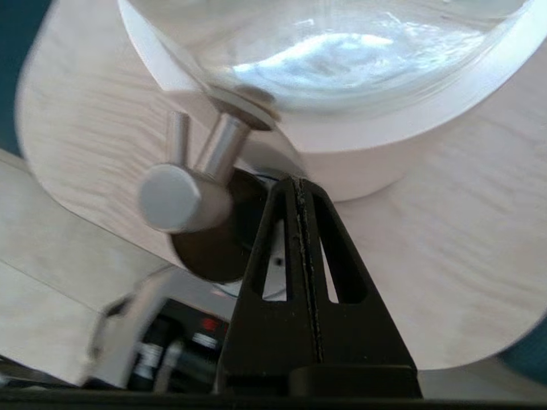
(1) quick check: the surface at 424,214 or the surface at 56,107 closer to cam? Answer in a sentence.
Solution: From the camera's viewpoint, the closer of the surface at 424,214 and the surface at 56,107 is the surface at 424,214.
(2) Estimate the distance from the camera to the tap seen at 182,194. [mm] Answer in a sentence.
Solution: The range from the camera to the tap seen at 182,194 is 139 mm.
(3) 80 mm — is the surface at 437,122 closer than that to the camera? Answer yes or no.
Solution: No
(4) Not the pixel distance, the real one: how far is the surface at 527,101 from the tap seen at 182,194 in mm? Answer in a sentence.
Solution: The tap seen at 182,194 lies at a distance from the surface at 527,101 of about 370 mm.
(5) Estimate the distance from the camera to the surface at 401,296. [mm] Answer in a sentence.
Solution: The surface at 401,296 is at a depth of 364 mm.
(6) Checking: how far is the surface at 401,296 from the surface at 193,81 in mm? Answer in a sentence.
Solution: Taking depth into account, the surface at 401,296 and the surface at 193,81 are 299 mm apart.
(7) What's the depth of the surface at 527,101 in this frame in mm? Answer in a sentence.
Solution: From the lens, the surface at 527,101 is about 358 mm away.
(8) If I'm looking through this camera, how far away is the surface at 198,182 in mm? Answer in a sentence.
Solution: Seen from the camera, the surface at 198,182 lies at a depth of 141 mm.
